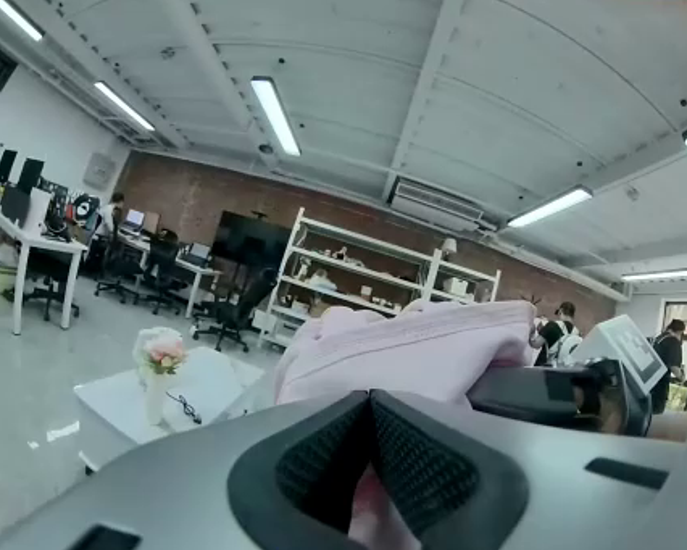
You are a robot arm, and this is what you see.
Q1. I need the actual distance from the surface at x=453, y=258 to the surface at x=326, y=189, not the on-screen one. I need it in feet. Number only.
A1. 8.0

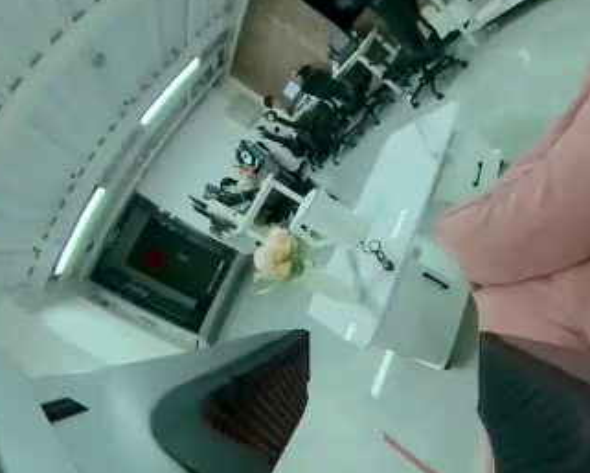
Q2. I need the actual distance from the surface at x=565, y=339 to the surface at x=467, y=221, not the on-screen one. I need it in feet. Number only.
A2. 0.9

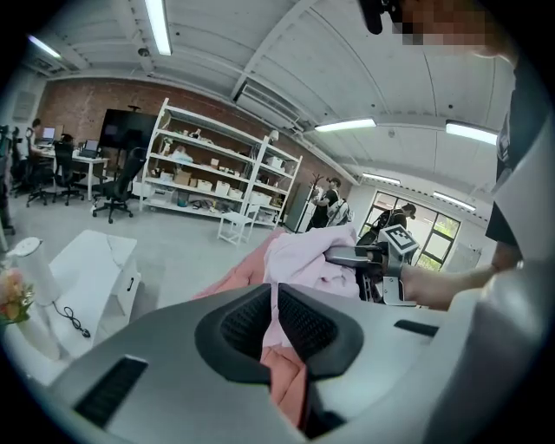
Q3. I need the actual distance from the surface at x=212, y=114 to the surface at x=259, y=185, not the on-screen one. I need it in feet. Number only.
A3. 7.1

